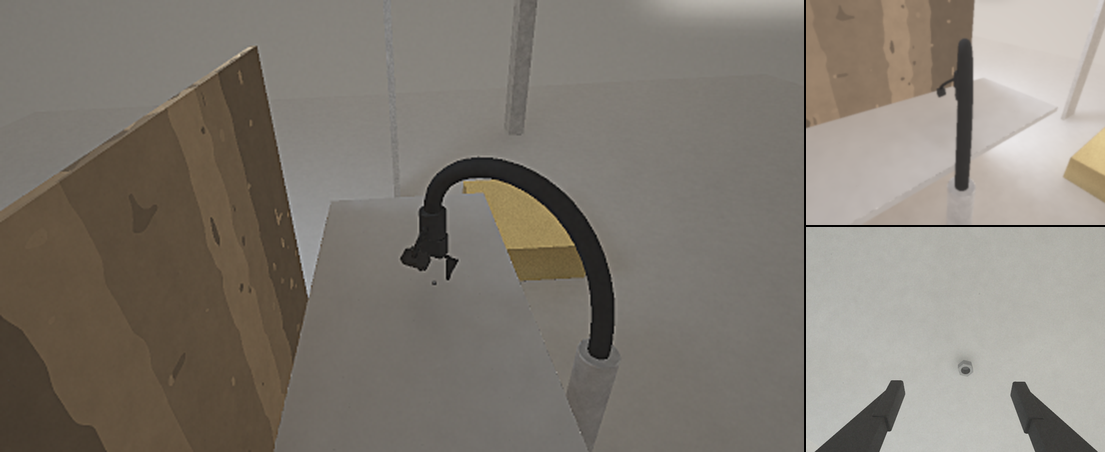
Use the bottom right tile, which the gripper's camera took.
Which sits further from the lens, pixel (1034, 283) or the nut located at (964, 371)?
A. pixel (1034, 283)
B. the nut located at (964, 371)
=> B
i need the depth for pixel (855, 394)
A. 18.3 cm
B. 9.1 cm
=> A
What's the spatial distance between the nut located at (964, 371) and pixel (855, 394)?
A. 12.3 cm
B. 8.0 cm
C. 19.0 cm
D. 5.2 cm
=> A
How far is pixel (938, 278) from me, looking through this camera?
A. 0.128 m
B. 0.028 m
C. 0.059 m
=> A
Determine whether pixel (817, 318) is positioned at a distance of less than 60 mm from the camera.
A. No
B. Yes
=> A
